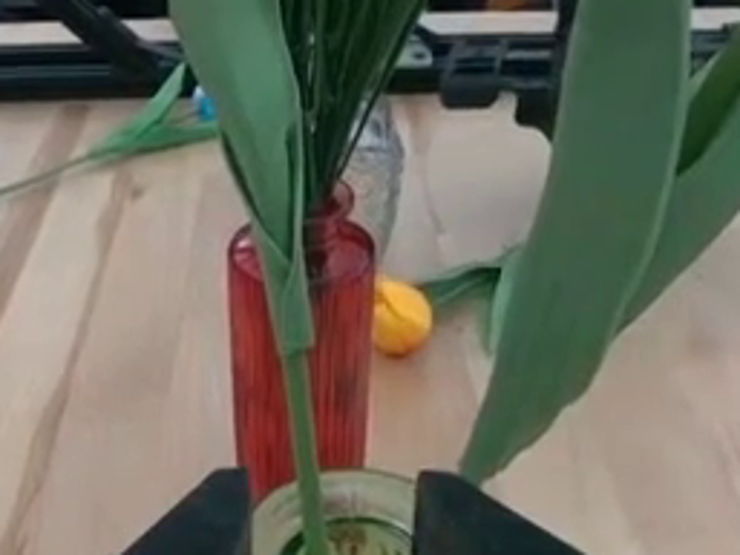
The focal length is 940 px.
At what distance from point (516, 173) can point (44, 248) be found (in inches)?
11.67

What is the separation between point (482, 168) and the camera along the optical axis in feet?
2.031

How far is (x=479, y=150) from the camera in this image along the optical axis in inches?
25.14

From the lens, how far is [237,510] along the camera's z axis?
3.50 inches

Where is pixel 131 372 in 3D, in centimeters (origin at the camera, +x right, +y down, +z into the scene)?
(-11.4, 4.5, 43.1)

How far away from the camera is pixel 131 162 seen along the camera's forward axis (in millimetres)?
611

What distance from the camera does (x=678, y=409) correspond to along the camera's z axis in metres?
0.428

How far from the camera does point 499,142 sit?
647 millimetres

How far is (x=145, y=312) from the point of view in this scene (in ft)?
1.548

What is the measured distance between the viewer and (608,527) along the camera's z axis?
367 mm

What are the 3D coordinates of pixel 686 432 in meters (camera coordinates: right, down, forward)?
(0.134, 0.068, 0.416)

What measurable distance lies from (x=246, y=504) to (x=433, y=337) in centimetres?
37.4

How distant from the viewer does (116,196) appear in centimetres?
57.3

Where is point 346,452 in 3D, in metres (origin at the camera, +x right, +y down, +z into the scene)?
(-0.009, 0.065, 0.342)
